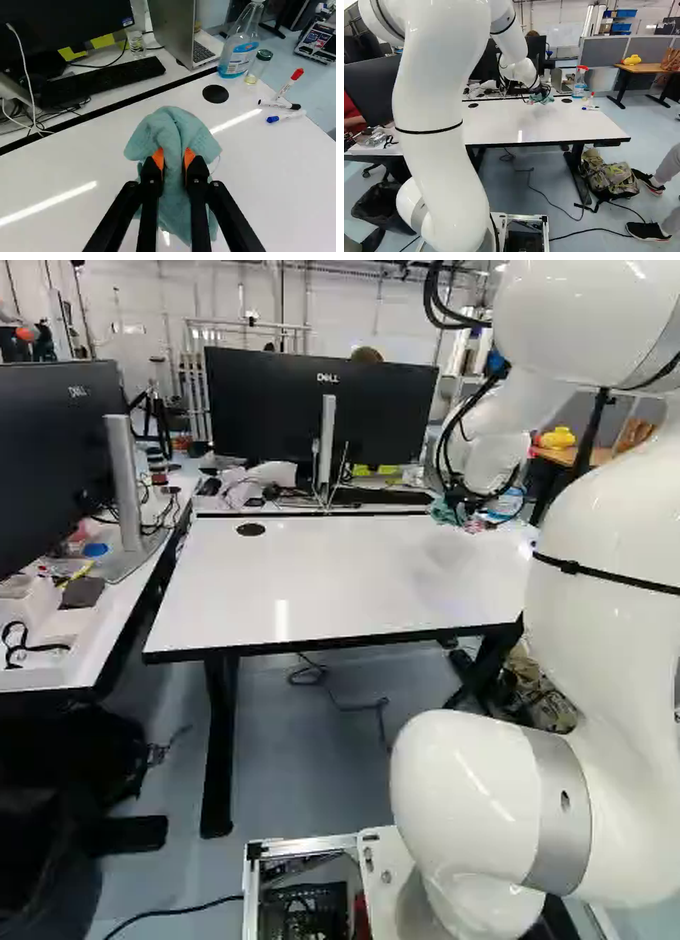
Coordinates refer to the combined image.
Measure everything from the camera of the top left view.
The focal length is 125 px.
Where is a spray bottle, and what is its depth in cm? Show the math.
Pixel: (239, 44)
Edge pixels: (228, 35), (258, 45)
Span in pixels = sqrt((258 - 228)^2 + (45 - 35)^2) = 32 px
Real span ≈ 10.2 cm
Distance = focal length * real span / span in pixels = 125 * 10.2 / 32 = 39.8 cm
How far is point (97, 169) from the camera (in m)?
0.32
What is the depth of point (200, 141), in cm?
15.5
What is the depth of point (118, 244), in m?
0.10
